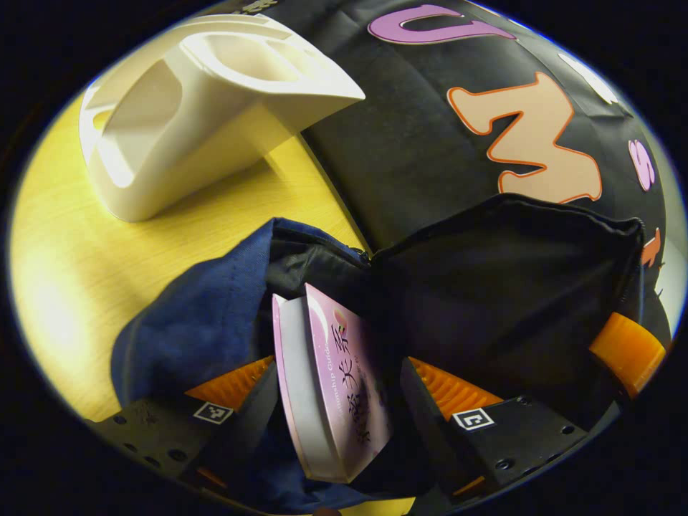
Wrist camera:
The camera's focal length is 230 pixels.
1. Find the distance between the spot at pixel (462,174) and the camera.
0.361 m
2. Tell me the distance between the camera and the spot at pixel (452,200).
0.389 m
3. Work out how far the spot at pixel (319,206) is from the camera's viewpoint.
0.420 m
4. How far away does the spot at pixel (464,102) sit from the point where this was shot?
0.274 m
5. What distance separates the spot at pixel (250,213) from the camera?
0.253 m
